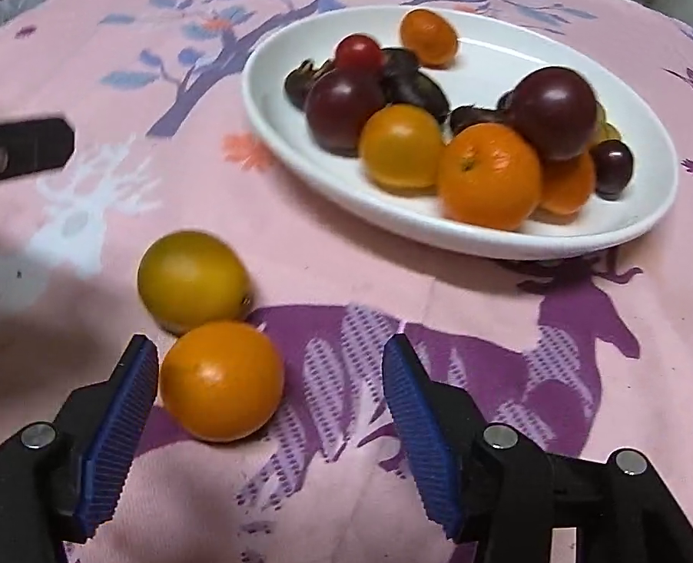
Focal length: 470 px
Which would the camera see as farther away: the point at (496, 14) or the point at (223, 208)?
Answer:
the point at (496, 14)
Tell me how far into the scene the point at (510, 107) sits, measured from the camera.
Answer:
17.9 cm
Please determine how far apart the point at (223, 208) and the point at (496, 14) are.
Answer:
34.7 cm
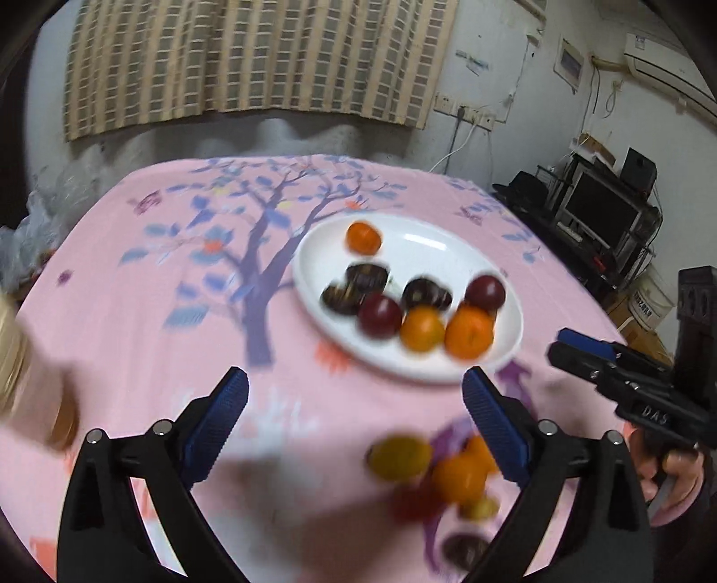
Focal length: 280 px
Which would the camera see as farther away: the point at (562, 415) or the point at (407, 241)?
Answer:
the point at (407, 241)
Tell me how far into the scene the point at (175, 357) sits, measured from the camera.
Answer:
18.9 cm
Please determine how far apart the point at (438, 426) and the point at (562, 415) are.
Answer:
15.8 cm
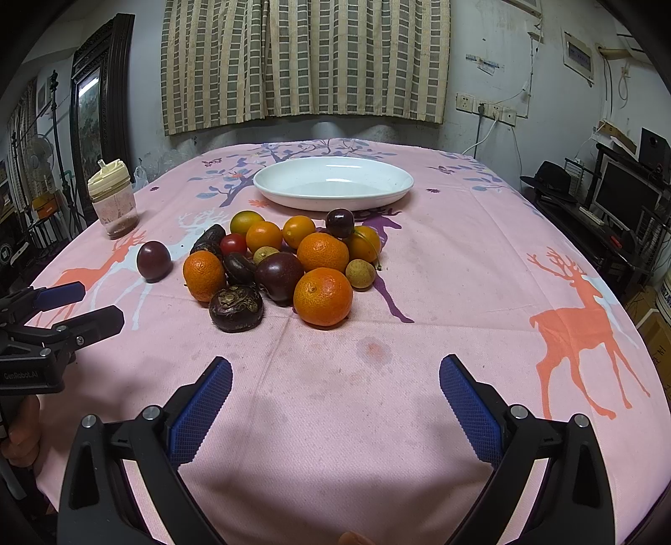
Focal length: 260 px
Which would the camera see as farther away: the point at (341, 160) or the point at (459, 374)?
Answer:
the point at (341, 160)
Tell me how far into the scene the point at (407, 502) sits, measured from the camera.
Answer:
9.2 cm
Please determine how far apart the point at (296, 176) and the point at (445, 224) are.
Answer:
28.7 cm
